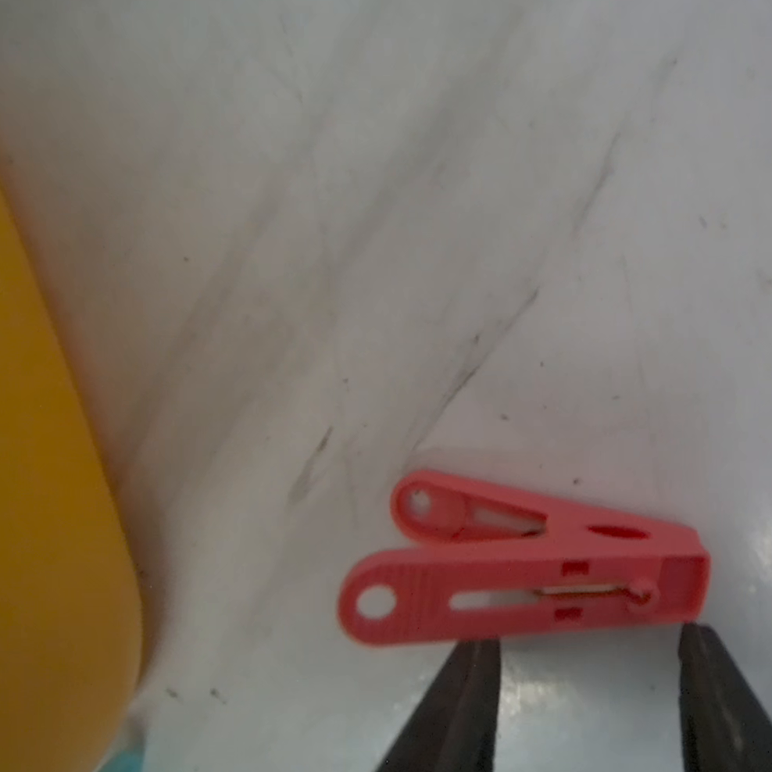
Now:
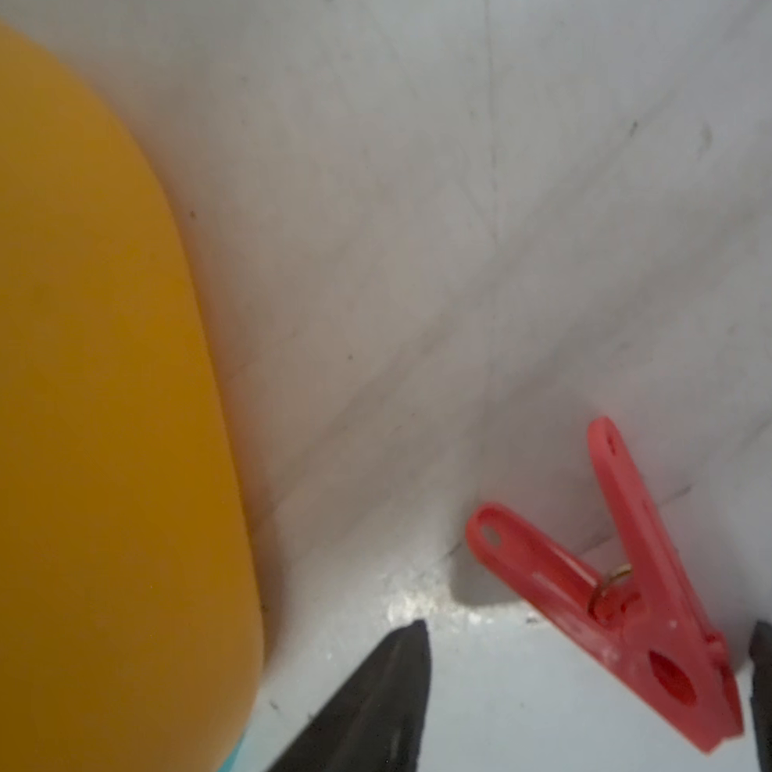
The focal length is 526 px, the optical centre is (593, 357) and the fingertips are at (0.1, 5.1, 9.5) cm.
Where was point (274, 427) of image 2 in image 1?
[122, 358]
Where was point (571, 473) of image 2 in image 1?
[423, 315]
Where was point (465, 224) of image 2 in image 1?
[270, 93]
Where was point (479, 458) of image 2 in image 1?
[331, 327]
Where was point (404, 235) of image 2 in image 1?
[216, 120]
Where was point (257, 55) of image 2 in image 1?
out of view
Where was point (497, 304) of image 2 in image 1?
[315, 162]
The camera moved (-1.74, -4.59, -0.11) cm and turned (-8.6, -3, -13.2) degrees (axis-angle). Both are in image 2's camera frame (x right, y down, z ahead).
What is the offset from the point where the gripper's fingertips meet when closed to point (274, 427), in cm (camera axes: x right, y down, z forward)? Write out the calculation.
Same point in image 1: (122, 358)
Lens distortion: small
With the camera's turn undone = (122, 358) rotated by (8.6, 3, 13.2) degrees = (179, 178)
Shift in y = 178 − 427 = -249 px
Pixels from centre = 178 − 357 = -179 px
Depth = (focal length × move down − pixels from centre × move ahead) ÷ shift = (526 × (-4.59) − (-179) × (-0.11)) ÷ (-249) = (-2414.34 − 19.69) ÷ (-249) = -2434.03 ÷ (-249) = 9.8 cm
Right of the camera = (x − centre x) × depth ÷ focal length = (274 − 593) × 9.8 ÷ 526 = -5.9 cm
Down from the camera = (y − centre y) × depth ÷ focal length = (427 − 357) × 9.8 ÷ 526 = 1.3 cm
Offset = (right, down, depth) − fingertips = (-5.9, 1.3, 9.8) − (0.1, 5.1, 9.5) = (-6.0, -3.8, 0.3) cm
Would closing now pinch that exact spot? no
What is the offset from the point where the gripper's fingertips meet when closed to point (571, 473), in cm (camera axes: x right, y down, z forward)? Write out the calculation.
Same point in image 1: (423, 315)
Lens distortion: small
With the camera's turn undone = (423, 315) rotated by (8.6, 3, 13.2) degrees = (472, 200)
Shift in y = 200 − 473 = -273 px
Pixels from centre = 200 − 357 = -157 px
Depth = (focal length × move down − pixels from centre × move ahead) ÷ shift = (526 × (-4.59) − (-157) × (-0.11)) ÷ (-273) = (-2414.34 − 17.27) ÷ (-273) = -2431.61 ÷ (-273) = 8.9 cm
Right of the camera ≈ -0.4 cm
Down from the camera ≈ 1.8 cm
Offset = (right, down, depth) − fingertips = (-0.4, 1.8, 8.9) − (0.1, 5.1, 9.5) = (-0.5, -3.3, -0.6) cm
Would closing now pinch that exact spot? no
